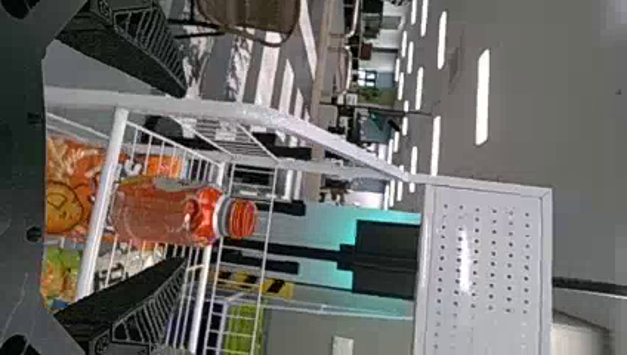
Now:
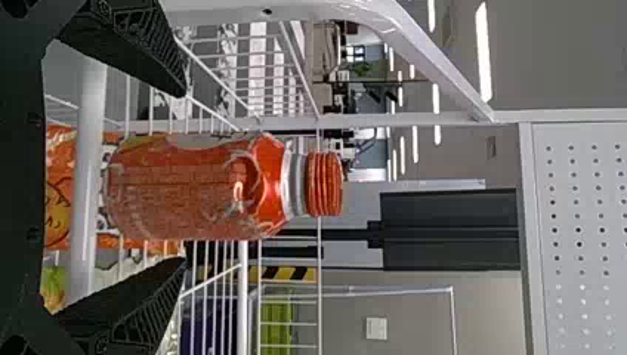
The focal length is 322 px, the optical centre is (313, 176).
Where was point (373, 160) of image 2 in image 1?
[373, 183]
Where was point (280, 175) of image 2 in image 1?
[213, 211]
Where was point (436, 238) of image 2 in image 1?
[401, 268]
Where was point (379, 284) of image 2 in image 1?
[348, 305]
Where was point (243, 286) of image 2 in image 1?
[200, 286]
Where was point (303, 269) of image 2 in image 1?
[281, 283]
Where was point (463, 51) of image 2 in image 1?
[465, 88]
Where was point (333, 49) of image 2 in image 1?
[344, 71]
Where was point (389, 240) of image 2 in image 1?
[358, 264]
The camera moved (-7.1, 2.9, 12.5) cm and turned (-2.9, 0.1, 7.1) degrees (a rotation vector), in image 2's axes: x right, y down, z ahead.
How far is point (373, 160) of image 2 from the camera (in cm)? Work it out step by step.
Match in image 1: (373, 183)
Lens distortion: small
With the camera's turn undone = (373, 183) rotated by (2.9, -0.1, -7.1) degrees = (372, 159)
Disparity in x = 372 − 373 = -1 px, too small to triangulate
Depth by eye ≈ 867.6 cm
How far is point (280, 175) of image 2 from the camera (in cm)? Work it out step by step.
Match in image 1: (213, 211)
Lens distortion: small
With the camera's turn undone = (213, 211) rotated by (2.9, -0.1, -7.1) degrees = (217, 207)
Disparity in x = 217 − 280 = -63 px
Pixels from centre = 217 − 313 = -96 px
Depth = (focal length × move right − pixels from centre × move ahead) ÷ disparity = (322 × (-7.1) − (-96) × 12.5) ÷ (-63) = (-2286.2 − (-1200)) ÷ (-63) = -1086.2 ÷ (-63) = 17.2 cm
